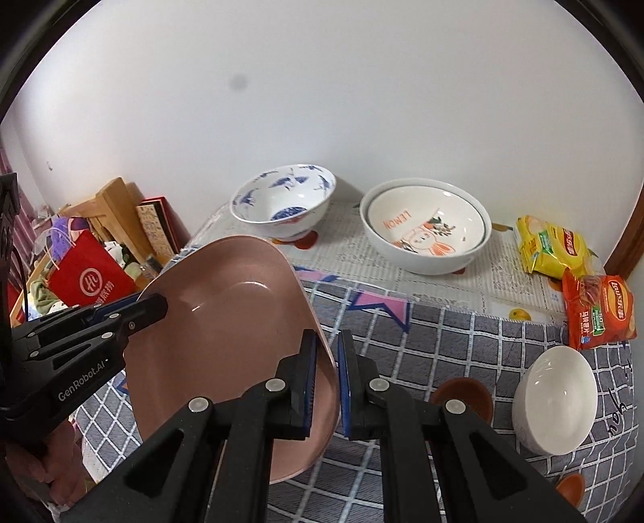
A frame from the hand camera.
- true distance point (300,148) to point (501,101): 37.0 cm
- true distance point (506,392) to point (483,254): 22.2 cm
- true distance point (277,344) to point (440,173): 39.4 cm
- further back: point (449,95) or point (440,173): Point (440,173)
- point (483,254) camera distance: 34.4 cm
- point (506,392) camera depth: 20.7 cm
